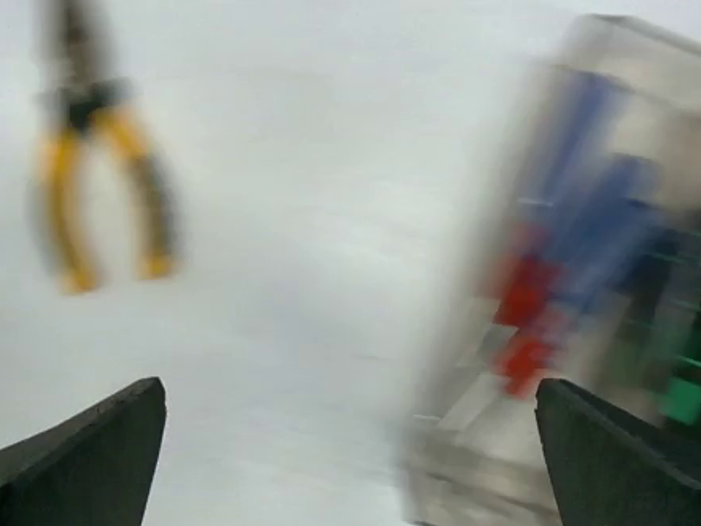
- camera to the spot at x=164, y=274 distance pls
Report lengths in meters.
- 0.311 meters
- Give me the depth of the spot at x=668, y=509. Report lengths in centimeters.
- 8.6 centimeters
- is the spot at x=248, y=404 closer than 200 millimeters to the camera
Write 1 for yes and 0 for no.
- 0
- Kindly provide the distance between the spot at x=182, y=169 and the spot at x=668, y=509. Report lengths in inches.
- 10.6 inches
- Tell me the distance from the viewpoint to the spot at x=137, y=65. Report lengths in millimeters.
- 308 millimeters
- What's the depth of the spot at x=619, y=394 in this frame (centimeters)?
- 30.6 centimeters
